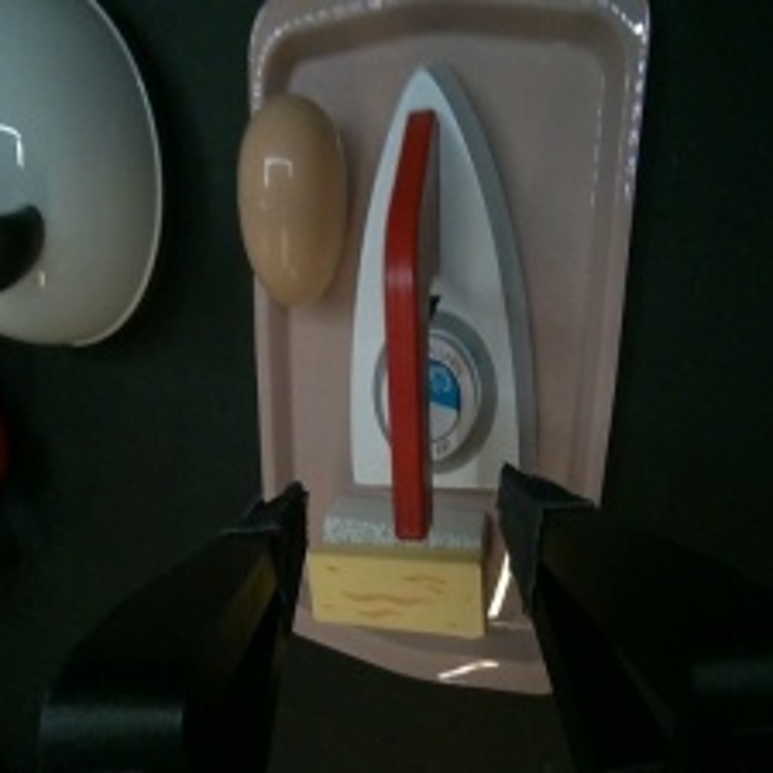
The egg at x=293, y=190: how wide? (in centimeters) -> approx. 4.0 centimeters
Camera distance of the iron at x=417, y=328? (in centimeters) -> approx. 15.2 centimeters
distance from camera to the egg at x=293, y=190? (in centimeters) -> approx. 19.5 centimeters
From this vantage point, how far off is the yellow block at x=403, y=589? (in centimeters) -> approx. 22.2 centimeters
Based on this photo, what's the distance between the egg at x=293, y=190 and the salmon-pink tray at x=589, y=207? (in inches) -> approx. 4.3 inches
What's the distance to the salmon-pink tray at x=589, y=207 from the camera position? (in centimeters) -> approx. 20.1 centimeters
